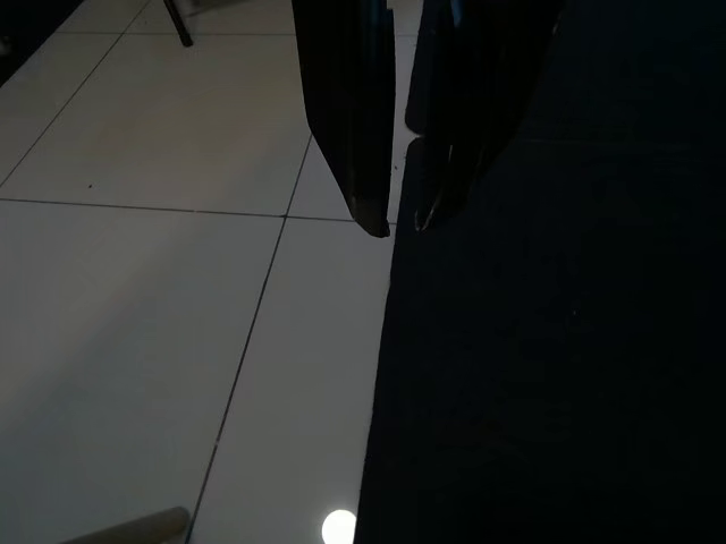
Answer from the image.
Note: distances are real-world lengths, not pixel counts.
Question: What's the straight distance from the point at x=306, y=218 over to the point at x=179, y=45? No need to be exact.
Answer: 517 mm

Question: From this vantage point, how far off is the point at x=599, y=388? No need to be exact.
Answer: 447 mm

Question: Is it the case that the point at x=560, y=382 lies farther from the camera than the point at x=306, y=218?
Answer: No

